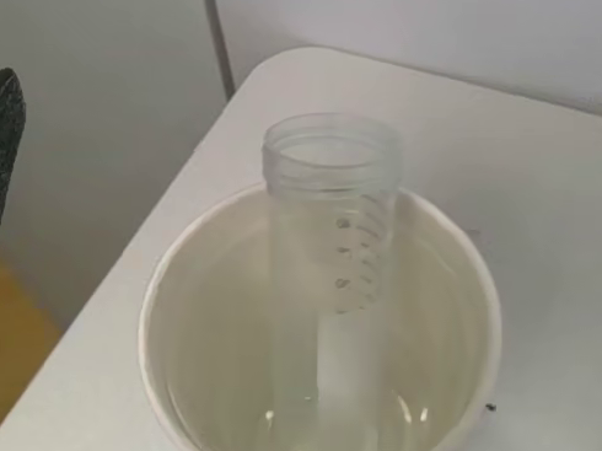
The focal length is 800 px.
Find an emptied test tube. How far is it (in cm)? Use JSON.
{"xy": [315, 320], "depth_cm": 19.4}
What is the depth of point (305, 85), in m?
0.364
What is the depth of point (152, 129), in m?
0.528
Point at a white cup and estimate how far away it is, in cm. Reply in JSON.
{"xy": [207, 301], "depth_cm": 20.3}
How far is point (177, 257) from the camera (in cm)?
20.3
